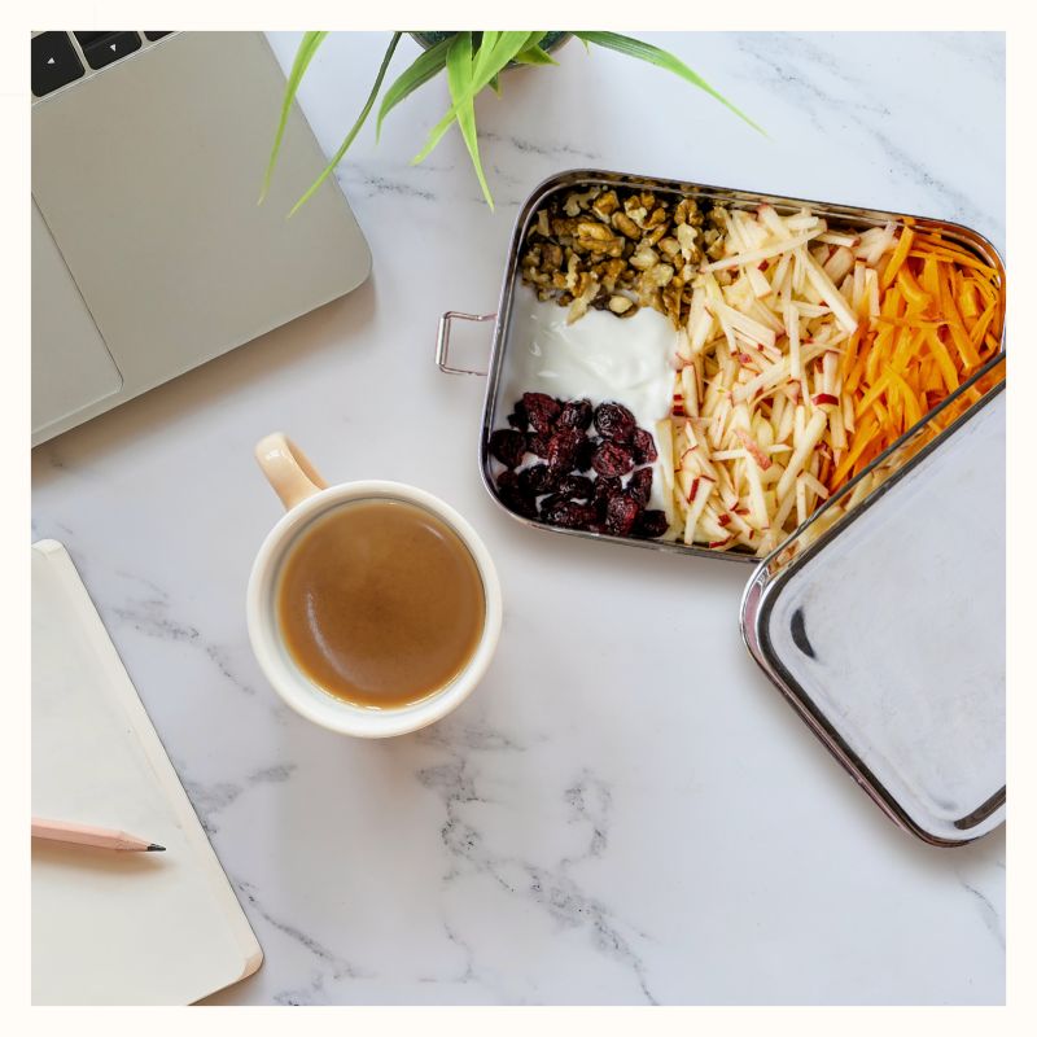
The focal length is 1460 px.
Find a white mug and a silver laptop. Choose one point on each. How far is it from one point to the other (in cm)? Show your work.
White mug: pixel (265, 590), depth: about 44.8 cm
Silver laptop: pixel (165, 214), depth: about 47.7 cm
Offset across the image: about 12.7 cm
Depth offset = 47.7 - 44.8 = 2.9 cm
Total distance = sqrt(offset across the image^2 + depth offset^2) = sqrt(12.7^2 + 2.9^2) = 13.0 cm
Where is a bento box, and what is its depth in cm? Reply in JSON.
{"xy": [779, 445], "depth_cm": 48.5}
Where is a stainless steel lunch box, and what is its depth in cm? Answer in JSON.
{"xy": [861, 652], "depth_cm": 49.1}
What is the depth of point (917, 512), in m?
0.488
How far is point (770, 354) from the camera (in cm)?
48.3
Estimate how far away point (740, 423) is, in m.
0.484
